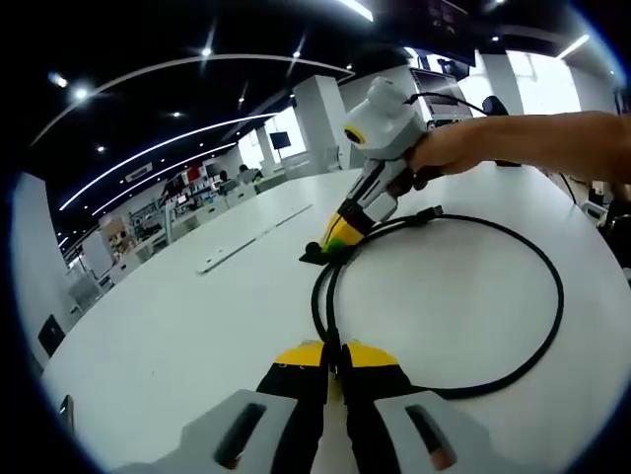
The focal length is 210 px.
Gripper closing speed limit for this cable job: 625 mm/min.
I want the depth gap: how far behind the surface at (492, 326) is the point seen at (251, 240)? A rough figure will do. 28 centimeters
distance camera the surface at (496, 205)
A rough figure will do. 24 centimeters
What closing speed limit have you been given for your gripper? 625 mm/min
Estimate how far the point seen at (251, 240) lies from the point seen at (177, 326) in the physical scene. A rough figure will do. 22 centimeters
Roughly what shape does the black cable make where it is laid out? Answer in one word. Loop
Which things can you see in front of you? I can see a white table, a black cable, a long thin white strip, a person's arm, and a white handheld gripper with yellow and black parts.
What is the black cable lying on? The black cable is lying on the white table.
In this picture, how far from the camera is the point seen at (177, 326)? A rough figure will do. 19 centimeters
